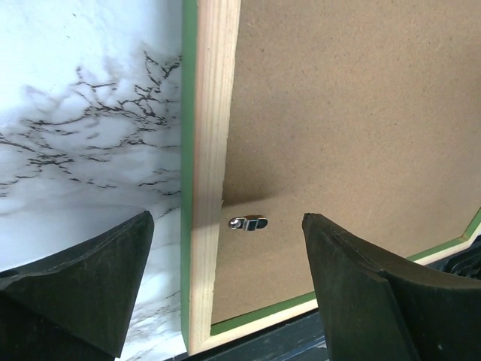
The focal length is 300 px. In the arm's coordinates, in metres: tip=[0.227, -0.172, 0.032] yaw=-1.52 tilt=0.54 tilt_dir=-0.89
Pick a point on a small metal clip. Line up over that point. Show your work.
Small metal clip: pixel (249, 222)
Where the gripper would land: (224, 213)
Offset right in the picture ≈ 0.019 m
Offset up in the picture ≈ -0.018 m
Picture right, in the arm's axes = (cos(yaw), sin(yaw)) = (cos(-1.52), sin(-1.52)) = (0.051, -0.999)
Picture up, in the arm's axes = (-sin(yaw), cos(yaw)) = (0.999, 0.051)
Move = offset right · picture right + offset up · picture up = 0.019 · (0.051, -0.999) + (-0.018) · (0.999, 0.051) = (-0.017, -0.020) m
New position = tip + move = (0.227, -0.172) + (-0.017, -0.020) = (0.210, -0.192) m
Length of the move = √((-0.017)² + (-0.020)²) = 0.026 m
Lined up before the move (within 0.02 m)? 0.026 ≥ 0.02, so no
